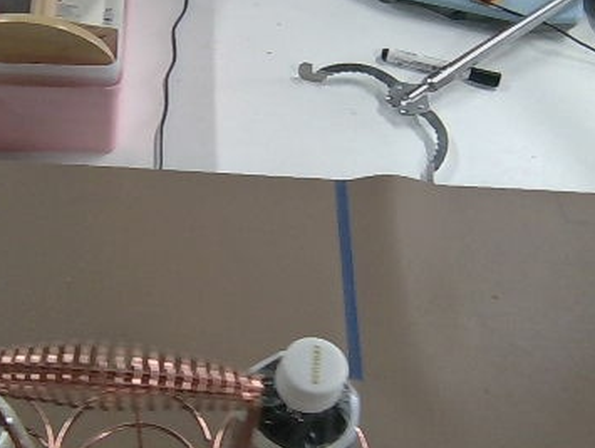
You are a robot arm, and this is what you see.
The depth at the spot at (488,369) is 61.7 cm.
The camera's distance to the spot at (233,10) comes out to 98.5 cm.
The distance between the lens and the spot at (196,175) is 69.0 cm.
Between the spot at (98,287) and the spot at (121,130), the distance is 28.1 cm.
